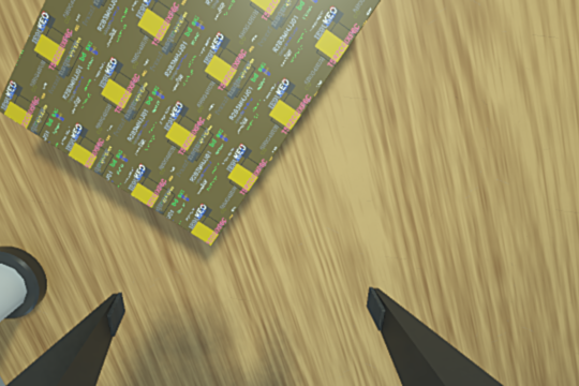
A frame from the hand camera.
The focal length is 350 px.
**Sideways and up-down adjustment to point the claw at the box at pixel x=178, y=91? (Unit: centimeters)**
That's 5.2 cm left and 7.0 cm up.

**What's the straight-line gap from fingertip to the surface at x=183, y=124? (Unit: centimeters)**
The surface at x=183, y=124 is 17.8 cm away.

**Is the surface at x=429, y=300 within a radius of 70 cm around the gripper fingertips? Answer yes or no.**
Yes

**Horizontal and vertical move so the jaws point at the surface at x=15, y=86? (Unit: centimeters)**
The offset is 18.8 cm left and 7.3 cm up.

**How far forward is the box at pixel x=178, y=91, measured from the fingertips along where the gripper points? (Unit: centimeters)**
17.0 cm more.

